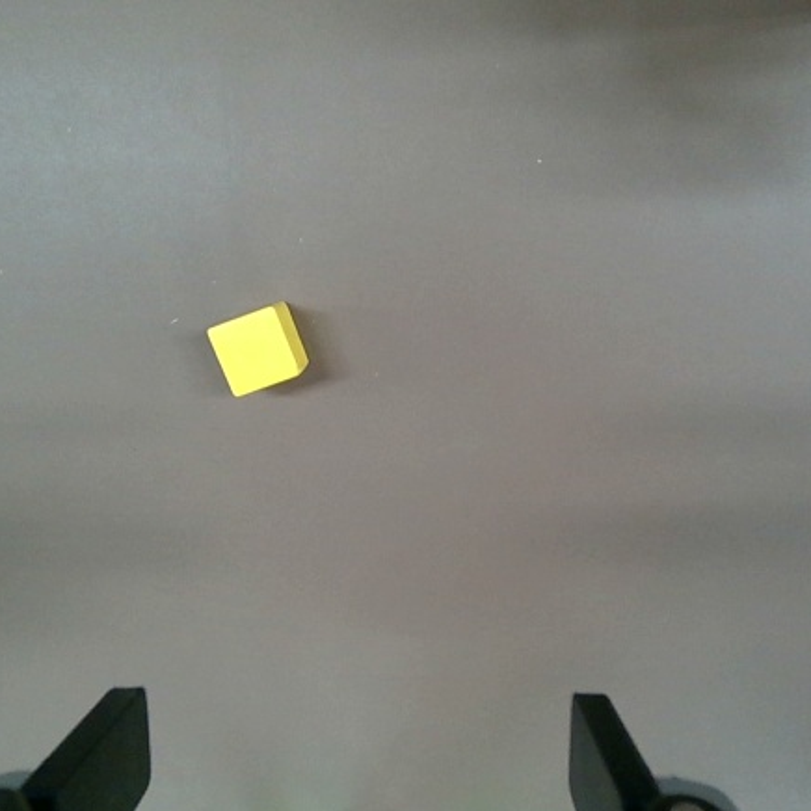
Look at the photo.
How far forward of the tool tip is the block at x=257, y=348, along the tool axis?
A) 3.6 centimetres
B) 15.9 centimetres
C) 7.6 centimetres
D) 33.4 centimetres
D
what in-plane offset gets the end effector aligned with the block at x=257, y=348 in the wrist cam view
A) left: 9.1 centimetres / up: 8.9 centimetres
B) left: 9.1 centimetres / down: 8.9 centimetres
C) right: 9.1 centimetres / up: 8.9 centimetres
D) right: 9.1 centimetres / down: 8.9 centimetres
A
